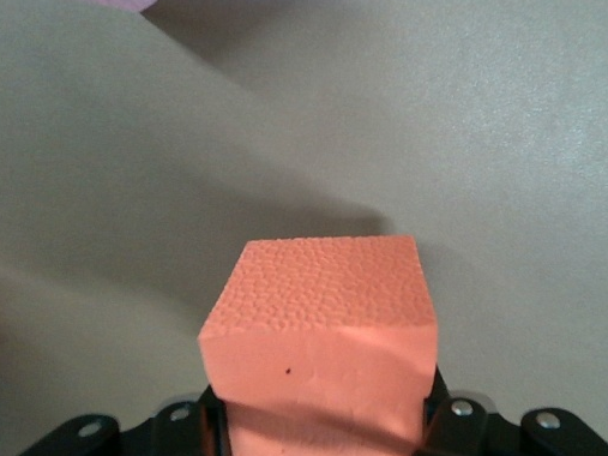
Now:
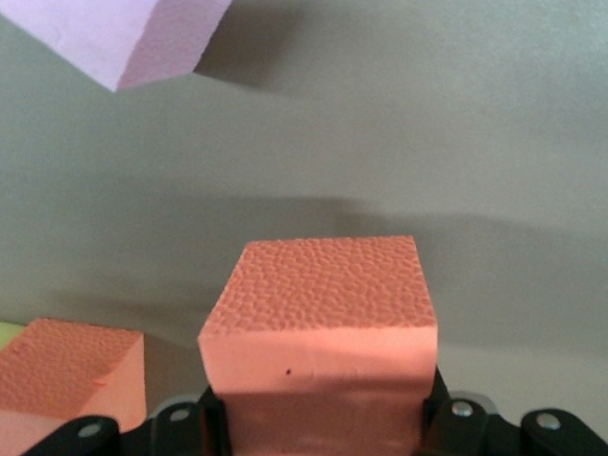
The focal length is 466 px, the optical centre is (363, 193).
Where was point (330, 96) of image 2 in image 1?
[284, 103]
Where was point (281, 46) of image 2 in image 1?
[252, 28]
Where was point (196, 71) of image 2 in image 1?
[143, 13]
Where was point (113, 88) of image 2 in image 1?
out of view
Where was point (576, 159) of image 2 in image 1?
[505, 261]
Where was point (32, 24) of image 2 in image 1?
out of view
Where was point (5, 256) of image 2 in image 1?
out of view
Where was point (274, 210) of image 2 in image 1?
[172, 201]
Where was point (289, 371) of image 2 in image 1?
moved
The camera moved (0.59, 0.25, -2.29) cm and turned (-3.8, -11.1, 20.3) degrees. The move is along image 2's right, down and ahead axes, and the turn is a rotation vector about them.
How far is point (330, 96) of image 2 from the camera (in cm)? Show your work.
Same point in image 1: (284, 103)
Lens distortion: small
Without the rotation = (284, 103) rotated by (3.8, 11.1, -20.3) degrees = (341, 90)
Parallax in x = 341 - 330 = 11 px
Pixels from centre = 341 - 363 = -22 px
Depth = (focal length * move right - pixels from centre * move ahead) / parallax = (466 * 0.59 - (-22) * (-2.29)) / 11 = (274.94 - 50.38) / 11 = 224.56 / 11 = 20.4 cm
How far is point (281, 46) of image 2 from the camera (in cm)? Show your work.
Same point in image 1: (252, 28)
Lens distortion: small
Without the rotation = (252, 28) rotated by (3.8, 11.1, -20.3) degrees = (287, 33)
Parallax in y = 33 - 46 = -13 px
Pixels from centre = 33 - 193 = -160 px
Depth = (focal length * move down - pixels from centre * move ahead) / parallax = (466 * 0.25 - (-160) * (-2.29)) / (-13) = (116.5 - 366.4) / (-13) = -249.9 / (-13) = 19.2 cm
